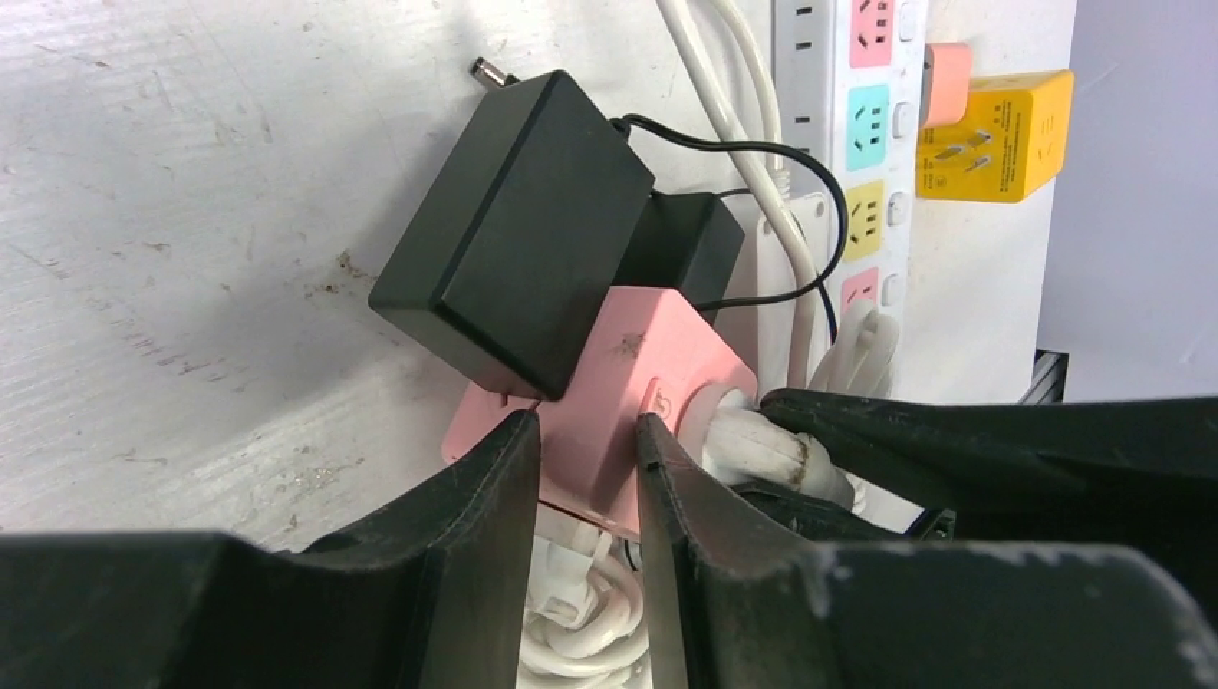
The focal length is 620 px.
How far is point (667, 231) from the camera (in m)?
0.196
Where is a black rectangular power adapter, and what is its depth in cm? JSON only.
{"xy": [496, 276], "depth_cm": 13.8}
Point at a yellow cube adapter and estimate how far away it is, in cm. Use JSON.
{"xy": [991, 157], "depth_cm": 34.2}
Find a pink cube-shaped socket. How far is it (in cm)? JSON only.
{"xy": [657, 355], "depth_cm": 15.3}
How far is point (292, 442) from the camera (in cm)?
17.7
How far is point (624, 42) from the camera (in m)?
0.217
